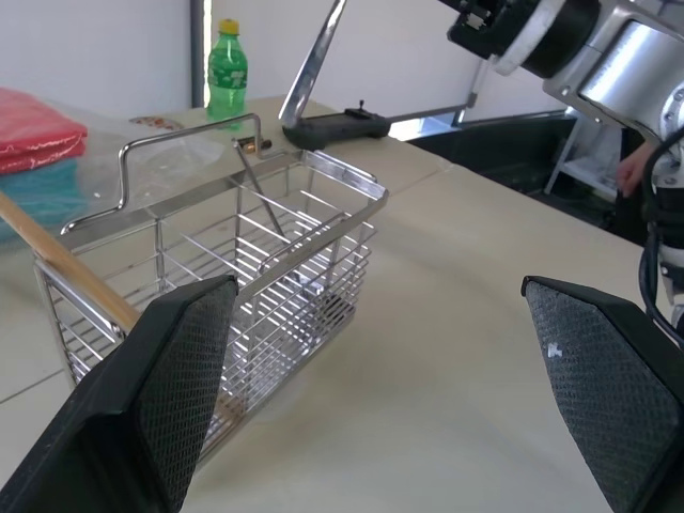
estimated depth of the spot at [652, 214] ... 26.1 centimetres
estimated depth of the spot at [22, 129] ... 38.9 centimetres
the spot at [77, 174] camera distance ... 41.2 centimetres
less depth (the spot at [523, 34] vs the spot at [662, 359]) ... The spot at [662, 359]
